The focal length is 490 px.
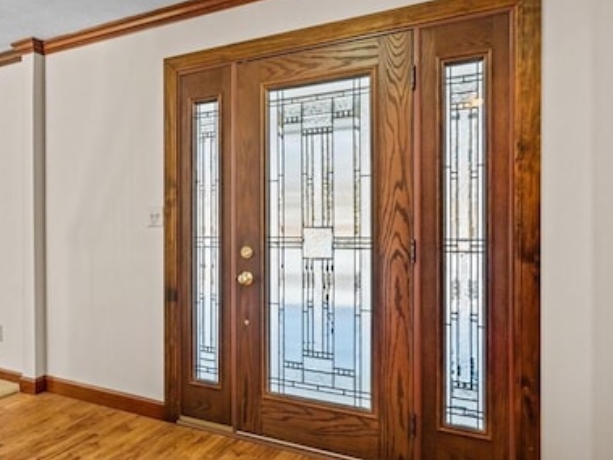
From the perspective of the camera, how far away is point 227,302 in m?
2.78

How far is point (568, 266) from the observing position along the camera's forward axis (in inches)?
85.8

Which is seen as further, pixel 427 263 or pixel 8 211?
pixel 8 211

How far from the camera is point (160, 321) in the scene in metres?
2.96

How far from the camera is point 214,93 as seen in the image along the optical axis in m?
2.80

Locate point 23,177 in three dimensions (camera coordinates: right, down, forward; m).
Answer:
(-2.10, -0.39, 3.39)

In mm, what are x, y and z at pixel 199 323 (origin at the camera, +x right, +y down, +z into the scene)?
(-649, 558, 2886)

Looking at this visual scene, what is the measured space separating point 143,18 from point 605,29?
2.39 m

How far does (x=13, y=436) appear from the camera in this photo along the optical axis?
260cm

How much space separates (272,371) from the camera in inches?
106

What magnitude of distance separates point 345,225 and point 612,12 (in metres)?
1.37

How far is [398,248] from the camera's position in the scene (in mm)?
2425

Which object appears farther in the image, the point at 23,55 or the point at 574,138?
the point at 23,55

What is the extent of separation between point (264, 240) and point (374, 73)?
3.34ft

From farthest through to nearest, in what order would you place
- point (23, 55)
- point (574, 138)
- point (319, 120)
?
point (23, 55)
point (319, 120)
point (574, 138)

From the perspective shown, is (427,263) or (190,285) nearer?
(427,263)

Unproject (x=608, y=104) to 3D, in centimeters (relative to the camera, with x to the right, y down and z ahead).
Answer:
(117, -49, 213)

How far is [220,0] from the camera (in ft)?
9.05

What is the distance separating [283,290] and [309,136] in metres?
0.83

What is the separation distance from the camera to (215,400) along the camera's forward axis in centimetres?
282

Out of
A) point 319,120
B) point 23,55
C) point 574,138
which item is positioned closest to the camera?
point 574,138

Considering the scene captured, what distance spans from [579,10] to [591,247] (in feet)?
3.13

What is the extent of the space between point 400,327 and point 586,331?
730 millimetres
